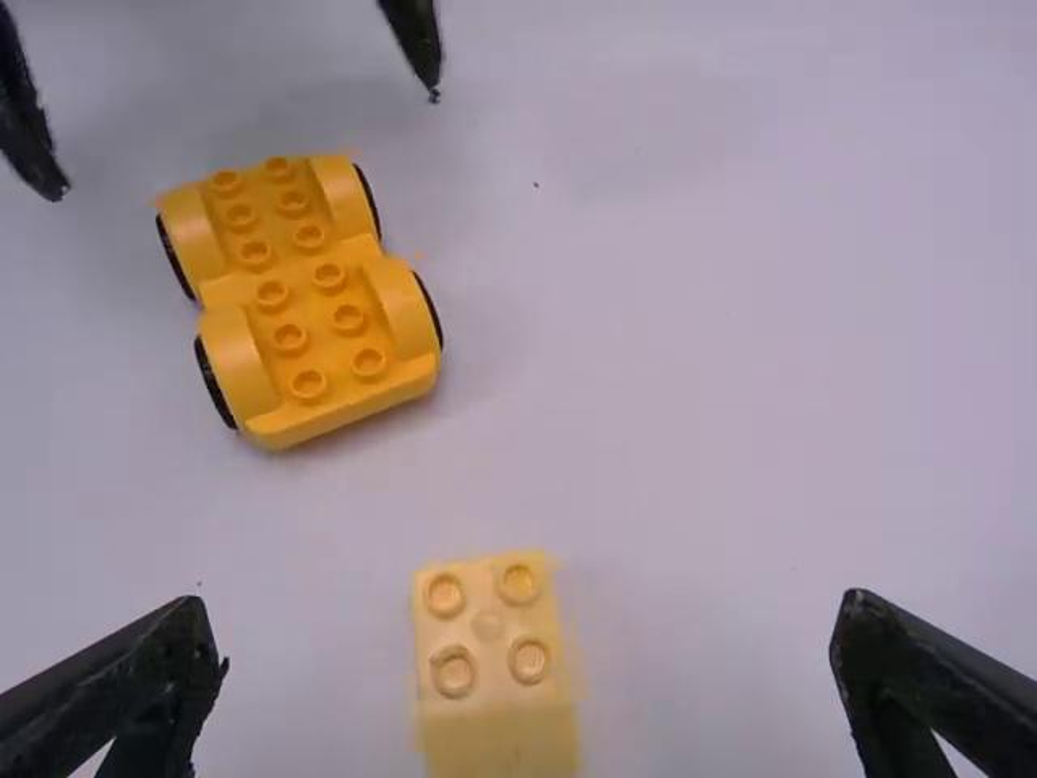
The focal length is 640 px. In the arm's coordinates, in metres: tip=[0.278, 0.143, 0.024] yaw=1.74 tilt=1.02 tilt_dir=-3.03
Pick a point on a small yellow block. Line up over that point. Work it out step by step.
Small yellow block: at (495, 683)
Spot straight below the gripper: (507, 672)
Gap right in the image ≈ -0.002 m
Gap up in the image ≈ -0.002 m
Image right, in the arm's axes = (cos(yaw), sin(yaw)) = (cos(1.74), sin(1.74)) = (-0.168, 0.986)
Image up, in the arm's axes = (-sin(yaw), cos(yaw)) = (-0.986, -0.168)
Move = gap right · image right + gap up · image up = -0.002 · (-0.168, 0.986) + (-0.002) · (-0.986, -0.168) = (0.002, -0.002) m
Goal = tip + move = (0.278, 0.143) + (0.002, -0.002) = (0.280, 0.141) m
Length of the move = √(0.002² + (-0.002)²) = 0.003 m
Already lined up (within 0.02 m)? 0.003 < 0.02, so yes
